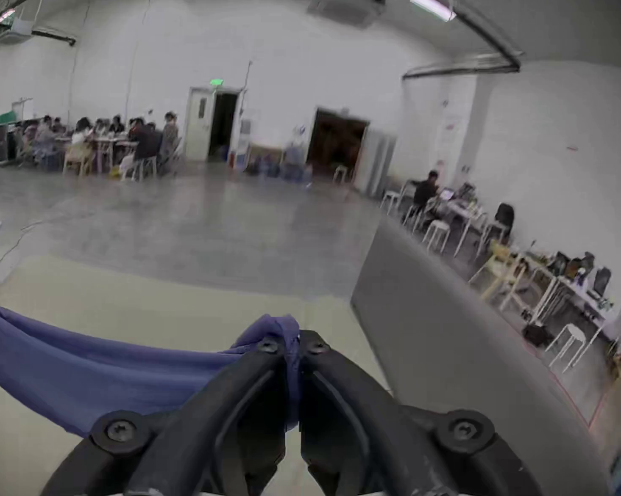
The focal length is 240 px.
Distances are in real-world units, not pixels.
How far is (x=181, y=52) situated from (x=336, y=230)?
20.083 feet

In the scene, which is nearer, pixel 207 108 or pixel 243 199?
pixel 243 199

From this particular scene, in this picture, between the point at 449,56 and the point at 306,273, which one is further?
the point at 449,56

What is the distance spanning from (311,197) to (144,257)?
12.384 ft

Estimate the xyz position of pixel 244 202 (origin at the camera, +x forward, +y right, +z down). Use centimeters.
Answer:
(392.3, -111.0, -76.0)

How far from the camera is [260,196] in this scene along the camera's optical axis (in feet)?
14.48

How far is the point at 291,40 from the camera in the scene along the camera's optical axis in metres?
4.73

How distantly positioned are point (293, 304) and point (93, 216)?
293.3 centimetres

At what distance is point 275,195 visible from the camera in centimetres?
468.9

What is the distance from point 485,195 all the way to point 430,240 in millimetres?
3596

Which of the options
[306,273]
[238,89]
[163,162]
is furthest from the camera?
[238,89]

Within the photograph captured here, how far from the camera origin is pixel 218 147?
20.057ft

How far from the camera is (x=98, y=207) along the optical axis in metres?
2.42

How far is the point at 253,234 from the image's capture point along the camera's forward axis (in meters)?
2.99

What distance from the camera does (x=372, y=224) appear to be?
446.0cm

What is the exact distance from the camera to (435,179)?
4.16 m

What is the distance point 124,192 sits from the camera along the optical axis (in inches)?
121.55

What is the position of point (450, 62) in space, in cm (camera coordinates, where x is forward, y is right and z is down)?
(549.4, 483.4, -597.1)

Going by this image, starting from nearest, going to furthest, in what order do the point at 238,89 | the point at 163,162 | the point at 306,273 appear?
the point at 306,273 < the point at 163,162 < the point at 238,89

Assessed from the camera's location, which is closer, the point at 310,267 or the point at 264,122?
the point at 310,267

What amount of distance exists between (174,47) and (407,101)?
694.1 centimetres

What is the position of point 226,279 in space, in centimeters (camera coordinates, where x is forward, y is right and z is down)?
(204.8, -73.7, 28.9)

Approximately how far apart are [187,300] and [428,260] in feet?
3.39
